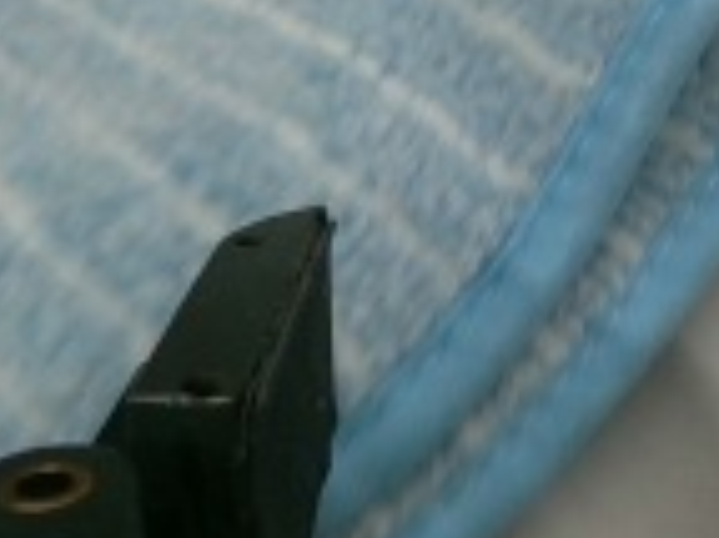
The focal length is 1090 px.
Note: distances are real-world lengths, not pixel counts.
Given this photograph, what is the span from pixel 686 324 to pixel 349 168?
1.85 inches

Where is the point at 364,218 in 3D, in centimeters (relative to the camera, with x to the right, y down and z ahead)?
(0.1, -0.6, 12.8)

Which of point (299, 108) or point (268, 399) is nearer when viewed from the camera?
point (268, 399)

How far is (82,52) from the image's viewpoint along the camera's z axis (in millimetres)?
170

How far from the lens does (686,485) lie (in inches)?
4.96

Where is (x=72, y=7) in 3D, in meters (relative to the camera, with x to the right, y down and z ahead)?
(-0.045, -0.041, 0.175)

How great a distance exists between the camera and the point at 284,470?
8.0 cm

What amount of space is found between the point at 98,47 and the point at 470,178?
73mm

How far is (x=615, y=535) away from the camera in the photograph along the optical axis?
12.5cm

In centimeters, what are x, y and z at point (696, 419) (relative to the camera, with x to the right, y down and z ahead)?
(4.1, 1.8, 13.0)

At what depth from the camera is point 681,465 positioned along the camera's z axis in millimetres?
127

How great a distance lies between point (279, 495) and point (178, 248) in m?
0.065

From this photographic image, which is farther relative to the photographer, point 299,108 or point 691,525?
point 299,108

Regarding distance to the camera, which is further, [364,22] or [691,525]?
[364,22]

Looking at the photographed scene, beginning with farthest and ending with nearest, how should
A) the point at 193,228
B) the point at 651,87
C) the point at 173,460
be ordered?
the point at 193,228 > the point at 651,87 > the point at 173,460

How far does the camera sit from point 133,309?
134 millimetres

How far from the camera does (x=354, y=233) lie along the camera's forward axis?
127mm

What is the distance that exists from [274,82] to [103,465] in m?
0.090

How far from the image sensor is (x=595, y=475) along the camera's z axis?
0.425 ft

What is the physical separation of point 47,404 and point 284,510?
0.185ft

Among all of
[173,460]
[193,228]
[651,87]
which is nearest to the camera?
[173,460]

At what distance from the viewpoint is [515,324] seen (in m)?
0.120

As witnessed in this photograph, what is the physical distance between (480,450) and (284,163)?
0.045 meters
